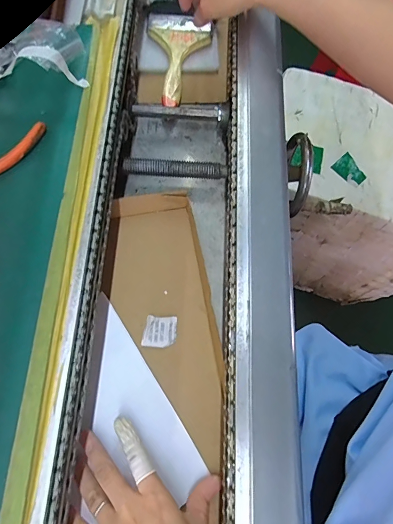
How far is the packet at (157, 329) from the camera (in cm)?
37.7
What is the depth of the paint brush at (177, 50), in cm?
48.7
